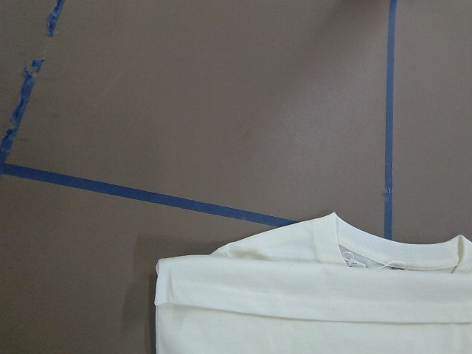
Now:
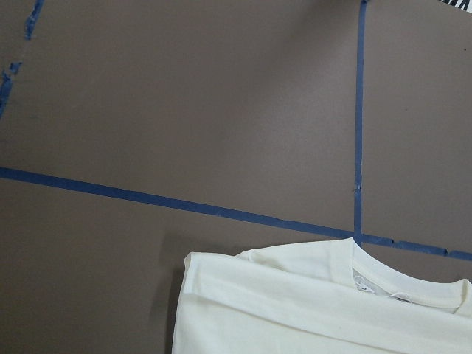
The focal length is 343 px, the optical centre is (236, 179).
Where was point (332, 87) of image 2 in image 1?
[362, 86]
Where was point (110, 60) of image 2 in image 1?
[133, 58]
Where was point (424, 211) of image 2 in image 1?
[458, 217]
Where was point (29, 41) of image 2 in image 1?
[51, 38]
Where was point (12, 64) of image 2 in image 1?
[34, 61]
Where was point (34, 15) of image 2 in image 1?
[56, 11]
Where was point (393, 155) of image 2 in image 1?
[425, 158]
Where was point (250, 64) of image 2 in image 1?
[276, 62]
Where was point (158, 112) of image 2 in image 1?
[181, 111]
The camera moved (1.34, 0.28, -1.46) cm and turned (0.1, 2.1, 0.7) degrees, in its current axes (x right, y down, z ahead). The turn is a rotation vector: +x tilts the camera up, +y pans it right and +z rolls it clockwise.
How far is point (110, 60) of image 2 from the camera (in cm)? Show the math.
In image 1: (133, 58)
Lens distortion: small
With the camera's turn undone = (133, 58) rotated by (-0.1, -2.1, -0.7) degrees = (118, 59)
Disparity in x = 118 − 110 = 8 px, too small to triangulate
Depth ≈ 37.7 cm
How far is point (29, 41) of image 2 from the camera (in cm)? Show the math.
In image 1: (51, 38)
Lens distortion: small
With the camera's turn undone = (51, 38) rotated by (-0.1, -2.1, -0.7) degrees = (33, 38)
Disparity in x = 33 − 29 = 4 px, too small to triangulate
Depth ≈ 35.9 cm
